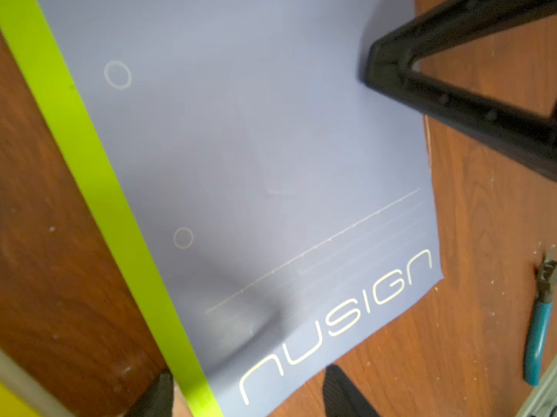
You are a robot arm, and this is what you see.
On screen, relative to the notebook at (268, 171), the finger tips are lower.
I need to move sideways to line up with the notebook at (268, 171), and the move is 0.006 m right.
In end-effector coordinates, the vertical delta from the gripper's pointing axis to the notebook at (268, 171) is 0.061 m up.
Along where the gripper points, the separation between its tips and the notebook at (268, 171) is 0.036 m.
